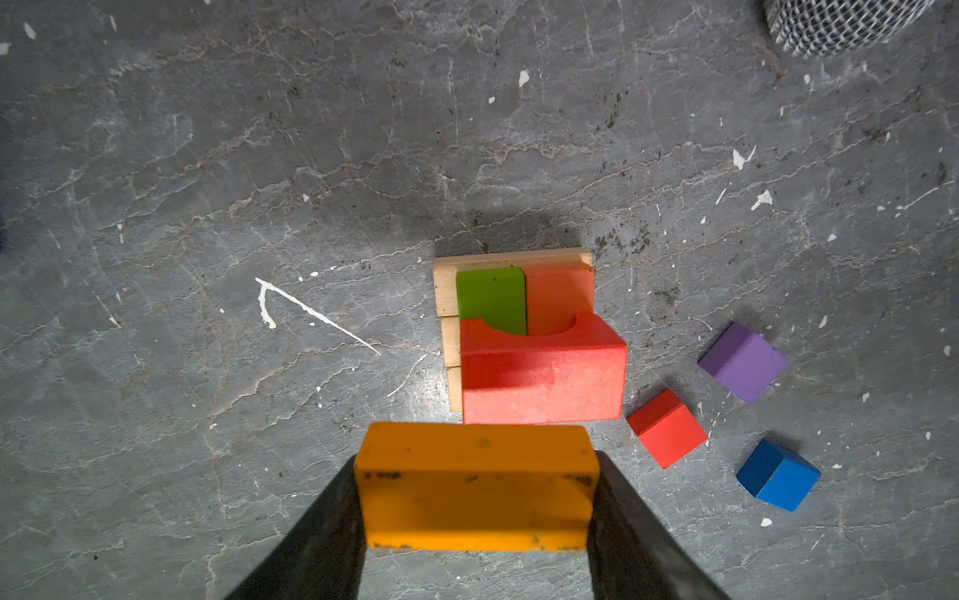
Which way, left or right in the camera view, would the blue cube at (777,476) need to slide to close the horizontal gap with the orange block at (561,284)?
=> left
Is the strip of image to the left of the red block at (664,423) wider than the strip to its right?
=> yes
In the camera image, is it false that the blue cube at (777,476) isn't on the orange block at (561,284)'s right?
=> yes
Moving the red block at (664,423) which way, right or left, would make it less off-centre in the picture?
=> left
